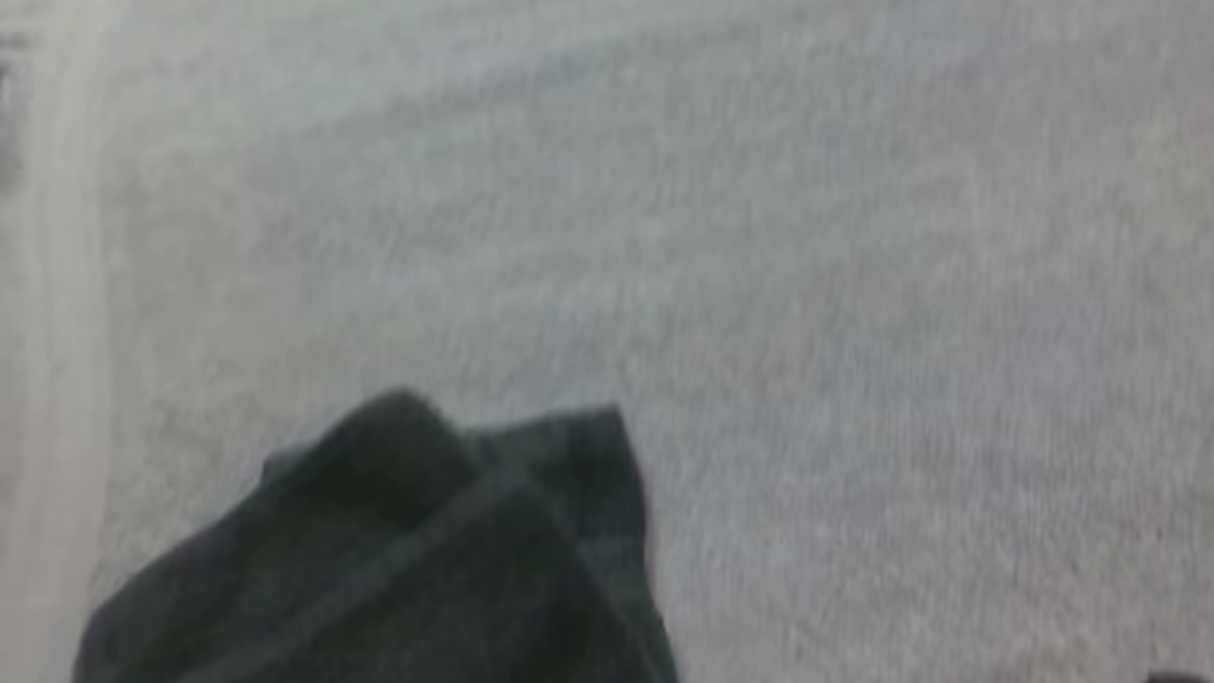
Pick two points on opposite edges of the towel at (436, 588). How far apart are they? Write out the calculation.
Actual span: about 15.6 cm
Edge pixels: (120, 588), (647, 588)
Span in the image = 647 - 120 = 527 px
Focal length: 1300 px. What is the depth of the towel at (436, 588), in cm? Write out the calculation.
Depth = focal length * actual span / span in the image = 1300 * 15.6 / 527 = 38.5 cm
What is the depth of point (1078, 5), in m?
0.522
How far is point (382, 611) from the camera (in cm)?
37.9
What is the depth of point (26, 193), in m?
0.500
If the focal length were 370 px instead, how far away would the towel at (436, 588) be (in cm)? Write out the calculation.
Depth = focal length * actual span / span in the image = 370 * 15.6 / 527 = 11.0 cm
